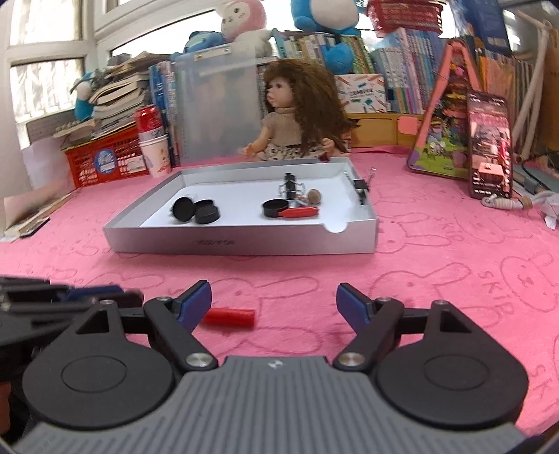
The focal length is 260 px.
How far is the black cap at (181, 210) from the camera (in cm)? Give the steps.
True size ~ 3.2 cm
Endpoints: (176, 218), (191, 199)
Apparent size = sqrt((191 - 176)**2 + (218 - 199)**2) = 24 px
Distance from the camera = focal length * true size / apparent size = 260 * 3.2 / 24 = 34.7 cm
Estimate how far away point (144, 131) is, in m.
0.547
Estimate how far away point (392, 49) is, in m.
0.480
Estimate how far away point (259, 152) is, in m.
0.533
